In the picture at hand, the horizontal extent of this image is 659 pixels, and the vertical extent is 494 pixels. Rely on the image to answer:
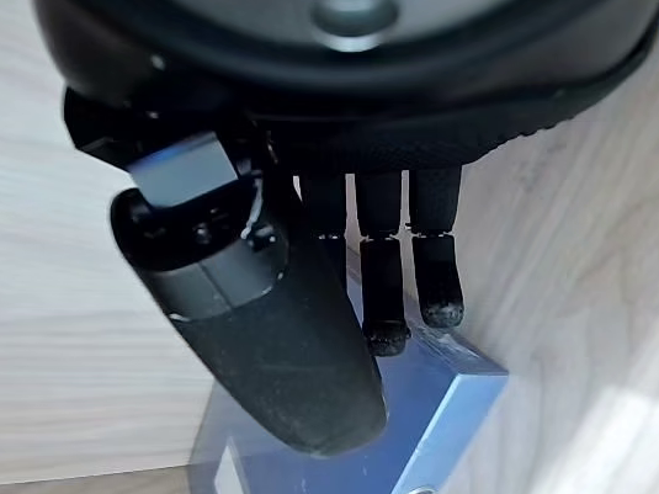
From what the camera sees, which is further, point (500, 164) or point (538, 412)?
point (500, 164)

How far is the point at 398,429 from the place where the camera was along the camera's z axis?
16.1cm

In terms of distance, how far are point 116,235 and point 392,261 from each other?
3.74 inches

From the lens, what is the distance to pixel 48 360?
0.929ft

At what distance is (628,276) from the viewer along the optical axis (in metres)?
0.130

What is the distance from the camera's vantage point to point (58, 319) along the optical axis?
27.6 centimetres

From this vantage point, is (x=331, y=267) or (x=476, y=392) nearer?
(x=331, y=267)

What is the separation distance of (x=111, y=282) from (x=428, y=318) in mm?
257

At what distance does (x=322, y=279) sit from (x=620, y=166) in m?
0.136

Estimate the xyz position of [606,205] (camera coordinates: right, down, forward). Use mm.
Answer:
(104, -15, 140)

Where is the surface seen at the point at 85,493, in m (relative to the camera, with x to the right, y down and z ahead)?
(-0.226, 0.228, 0.327)

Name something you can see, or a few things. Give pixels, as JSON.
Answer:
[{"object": "blue ring-binder folder", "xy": [343, 481]}]

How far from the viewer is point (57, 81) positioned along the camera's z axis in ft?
0.740

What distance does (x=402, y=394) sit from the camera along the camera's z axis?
0.162 meters

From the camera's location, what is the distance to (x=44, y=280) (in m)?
0.263

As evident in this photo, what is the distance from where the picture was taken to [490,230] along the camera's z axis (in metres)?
0.180

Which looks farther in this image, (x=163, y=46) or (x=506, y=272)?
(x=506, y=272)
